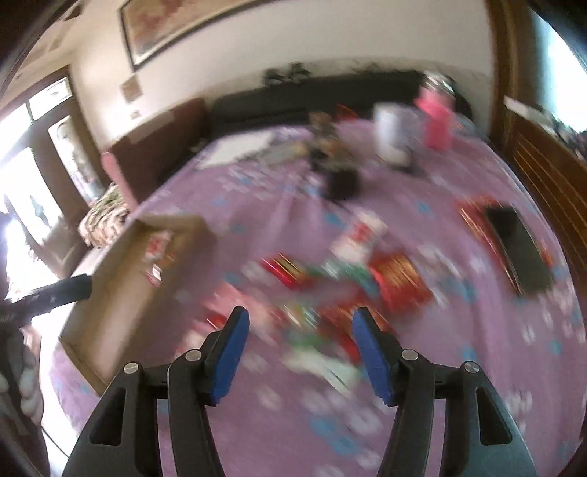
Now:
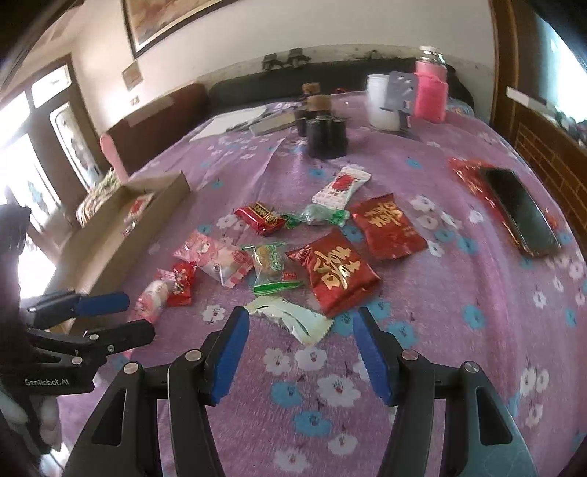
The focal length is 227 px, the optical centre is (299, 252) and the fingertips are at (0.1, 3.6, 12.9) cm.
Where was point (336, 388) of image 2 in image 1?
[364, 419]
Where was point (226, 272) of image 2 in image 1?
[263, 327]
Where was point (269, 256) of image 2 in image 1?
[301, 313]
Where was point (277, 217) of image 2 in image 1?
[303, 272]
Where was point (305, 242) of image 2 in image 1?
[331, 299]
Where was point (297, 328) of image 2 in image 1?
[332, 377]
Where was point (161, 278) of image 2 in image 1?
[197, 329]
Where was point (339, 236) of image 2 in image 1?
[360, 292]
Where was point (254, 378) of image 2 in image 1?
[295, 413]
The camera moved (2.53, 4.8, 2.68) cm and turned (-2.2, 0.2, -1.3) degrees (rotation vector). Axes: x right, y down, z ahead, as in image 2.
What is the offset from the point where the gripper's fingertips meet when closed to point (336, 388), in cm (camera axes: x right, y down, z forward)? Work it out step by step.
Same point in image 1: (364, 419)
Lens distortion: too large to triangulate
Depth: about 12.4 cm
Right of the camera: about 2.4 cm
Down from the camera: about 8.6 cm
From the fingertips = (right, down, depth) - fingertips = (2.4, 8.6, 12.4) - (0.1, 3.6, 12.9) = (2.3, 5.0, -0.5) cm
Is that point where the fingertips would close? no
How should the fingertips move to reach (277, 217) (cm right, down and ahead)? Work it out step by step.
Same point in image 1: (303, 272)
Lens distortion: small
With the camera's turn undone = (303, 272) rotated by (2.2, -0.2, 1.3) degrees = (302, 263)
Parallax in y = 263 - 217 = 46 px
Pixels from centre = 263 - 252 = 11 px
Depth = (focal length * move down - pixels from centre * move ahead) / parallax = (227 * 4.8 - 11 * 2.68) / 46 = (1089.6 - 29.48) / 46 = 1060.12 / 46 = 23.0 cm
Right of the camera = (x - centre x) * depth / focal length = (277 - 299) * 23.0 / 227 = -2.2 cm
Down from the camera = (y - centre y) * depth / focal length = (217 - 252) * 23.0 / 227 = -3.5 cm
From the fingertips = (right, down, depth) - fingertips = (-2.2, -3.5, 23.0) - (0.1, 3.6, 12.9) = (-2.3, -7.1, 10.1) cm
Is that point where the fingertips would close? no
